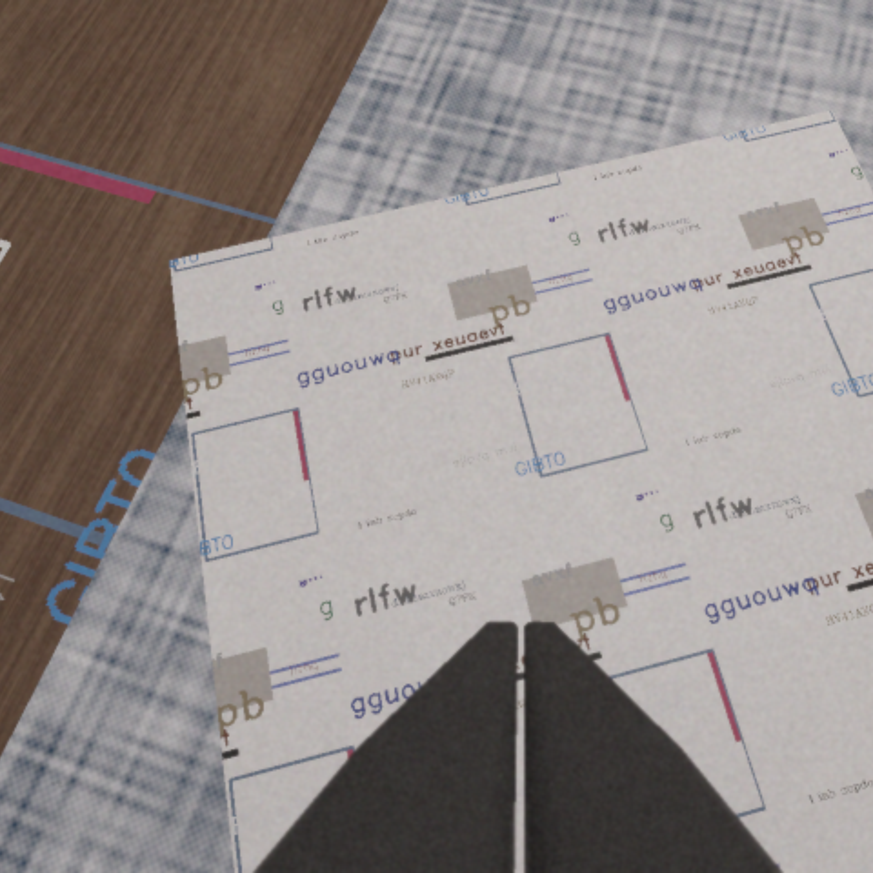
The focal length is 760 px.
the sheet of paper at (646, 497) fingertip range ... 2.7 inches
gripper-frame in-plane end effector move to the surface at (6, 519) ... 5.4 inches to the left, 0.2 inches up
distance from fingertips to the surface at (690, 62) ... 7.9 inches
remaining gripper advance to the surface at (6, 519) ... 2.4 inches
